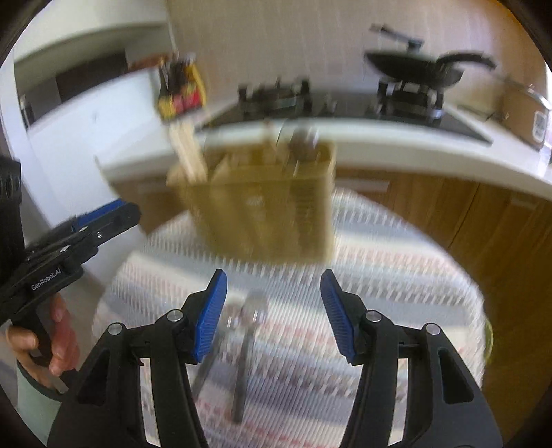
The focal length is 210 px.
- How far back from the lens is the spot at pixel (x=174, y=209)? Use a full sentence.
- As far as I can tell, the spot at pixel (x=174, y=209) is 0.548 metres from the camera.
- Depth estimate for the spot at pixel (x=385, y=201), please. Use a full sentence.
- The spot at pixel (x=385, y=201) appears at a camera distance of 0.379 metres.
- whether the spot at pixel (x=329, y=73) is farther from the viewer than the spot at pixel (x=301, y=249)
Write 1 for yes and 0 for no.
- 1
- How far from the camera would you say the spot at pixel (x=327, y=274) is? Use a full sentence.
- Looking through the camera, the spot at pixel (x=327, y=274) is about 0.111 metres away.
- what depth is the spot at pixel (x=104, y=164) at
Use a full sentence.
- The spot at pixel (x=104, y=164) is at a depth of 0.488 metres.
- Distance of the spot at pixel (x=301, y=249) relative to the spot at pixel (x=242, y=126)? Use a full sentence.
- The spot at pixel (x=301, y=249) lies at a distance from the spot at pixel (x=242, y=126) of about 0.295 metres.
